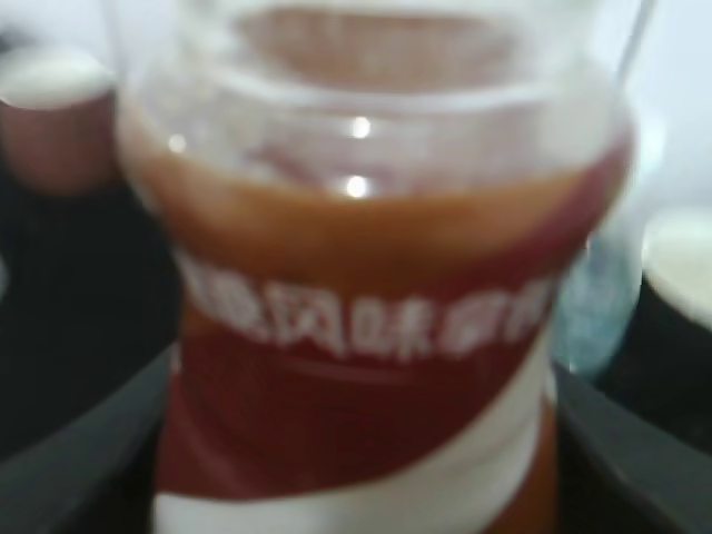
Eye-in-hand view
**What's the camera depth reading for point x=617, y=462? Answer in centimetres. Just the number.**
7.0

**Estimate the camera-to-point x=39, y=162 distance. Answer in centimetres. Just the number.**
44.2

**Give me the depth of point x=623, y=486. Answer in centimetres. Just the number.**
6.7

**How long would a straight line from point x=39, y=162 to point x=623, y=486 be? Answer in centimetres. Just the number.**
48.2

